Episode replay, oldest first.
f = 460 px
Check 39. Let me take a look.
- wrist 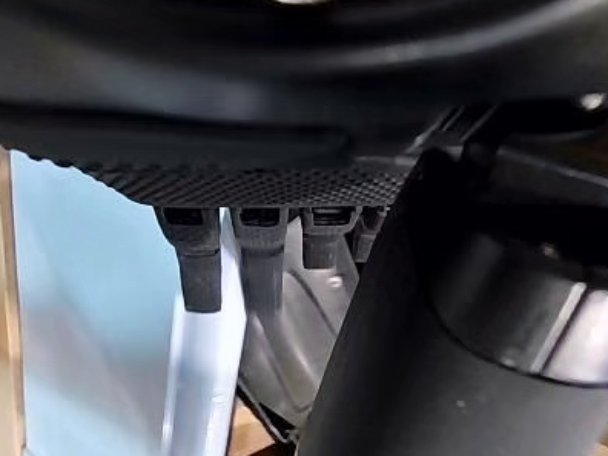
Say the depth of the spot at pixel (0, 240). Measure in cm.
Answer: 41.9
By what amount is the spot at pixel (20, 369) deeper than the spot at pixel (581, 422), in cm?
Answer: 38.9
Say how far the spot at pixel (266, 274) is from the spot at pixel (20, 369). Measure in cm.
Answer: 39.0
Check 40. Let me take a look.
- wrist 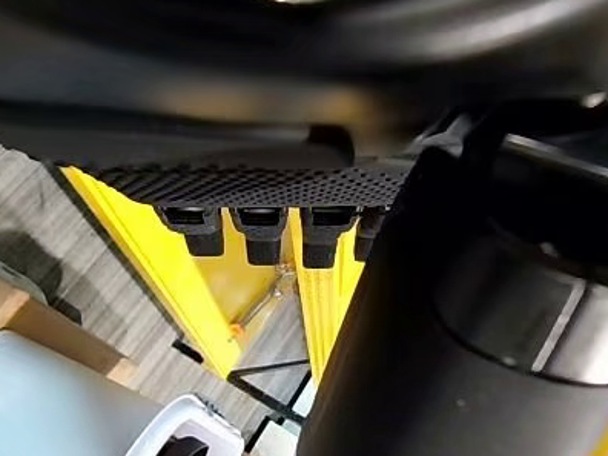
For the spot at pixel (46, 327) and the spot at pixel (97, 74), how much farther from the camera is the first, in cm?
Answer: 68.4
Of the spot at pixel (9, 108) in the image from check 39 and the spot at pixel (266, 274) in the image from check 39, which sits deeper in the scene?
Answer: spot at pixel (266, 274) in the image from check 39
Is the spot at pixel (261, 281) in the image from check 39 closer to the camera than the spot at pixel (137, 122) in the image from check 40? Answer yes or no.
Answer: no
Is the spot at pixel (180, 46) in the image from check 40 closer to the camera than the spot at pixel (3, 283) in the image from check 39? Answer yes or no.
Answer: yes
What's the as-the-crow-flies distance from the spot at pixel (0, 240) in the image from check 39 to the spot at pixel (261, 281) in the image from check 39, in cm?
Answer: 34.2
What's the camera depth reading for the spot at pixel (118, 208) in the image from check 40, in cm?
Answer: 74.1
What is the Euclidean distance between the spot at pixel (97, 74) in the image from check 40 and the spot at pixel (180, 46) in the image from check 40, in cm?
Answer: 1.0
